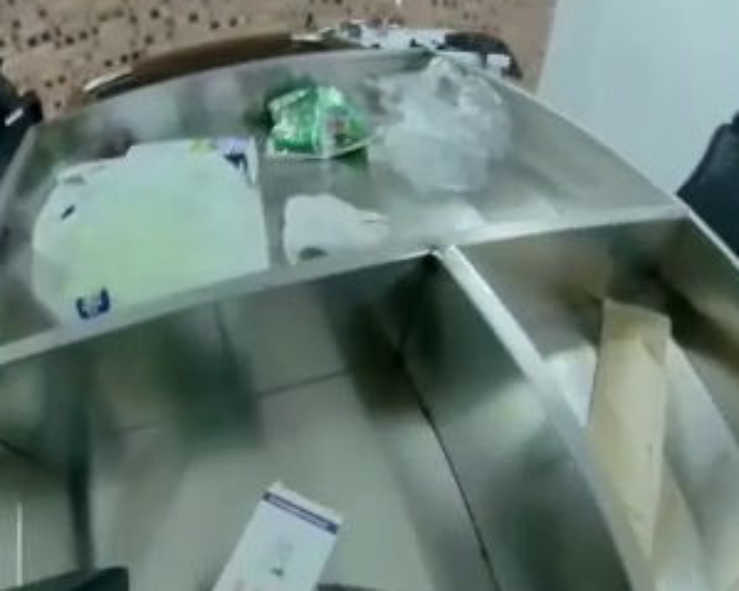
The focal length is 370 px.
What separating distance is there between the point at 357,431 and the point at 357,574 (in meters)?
0.07

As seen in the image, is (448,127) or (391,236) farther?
(448,127)

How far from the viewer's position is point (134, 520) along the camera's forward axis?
128mm

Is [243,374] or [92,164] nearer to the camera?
[243,374]

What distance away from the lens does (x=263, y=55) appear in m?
0.57

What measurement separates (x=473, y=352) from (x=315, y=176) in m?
0.25

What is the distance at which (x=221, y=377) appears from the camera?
160 mm

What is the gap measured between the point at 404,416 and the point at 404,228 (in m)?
0.15

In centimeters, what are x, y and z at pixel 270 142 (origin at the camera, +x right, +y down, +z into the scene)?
(-9.3, -16.3, 38.4)

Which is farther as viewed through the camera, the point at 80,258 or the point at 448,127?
the point at 448,127

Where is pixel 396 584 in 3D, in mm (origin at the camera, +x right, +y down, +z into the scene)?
(21, 120, 135)

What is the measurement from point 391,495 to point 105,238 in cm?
21.0

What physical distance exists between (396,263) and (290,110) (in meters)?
0.30

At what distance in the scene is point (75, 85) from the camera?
1459 millimetres

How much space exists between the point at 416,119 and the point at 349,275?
233 millimetres

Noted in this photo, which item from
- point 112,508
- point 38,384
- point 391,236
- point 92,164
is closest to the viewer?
point 38,384

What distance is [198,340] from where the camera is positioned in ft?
0.46

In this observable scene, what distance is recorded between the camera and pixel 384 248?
0.529 ft

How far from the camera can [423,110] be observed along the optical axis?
0.34 m

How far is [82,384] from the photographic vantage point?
11.9 cm

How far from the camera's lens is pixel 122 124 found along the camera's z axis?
0.32 m

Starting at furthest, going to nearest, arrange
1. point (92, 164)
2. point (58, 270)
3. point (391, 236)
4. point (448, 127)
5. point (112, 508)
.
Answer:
1. point (448, 127)
2. point (391, 236)
3. point (92, 164)
4. point (58, 270)
5. point (112, 508)

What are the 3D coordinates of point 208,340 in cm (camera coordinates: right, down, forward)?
(-6.4, 1.7, 14.2)
